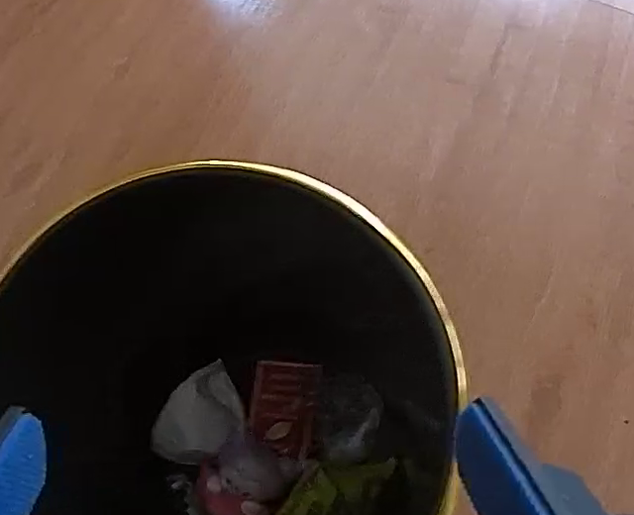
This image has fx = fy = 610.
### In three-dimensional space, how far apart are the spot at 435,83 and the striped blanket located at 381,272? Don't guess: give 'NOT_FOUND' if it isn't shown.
NOT_FOUND

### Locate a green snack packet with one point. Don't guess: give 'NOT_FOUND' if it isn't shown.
329,499

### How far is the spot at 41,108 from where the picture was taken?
66.9 cm

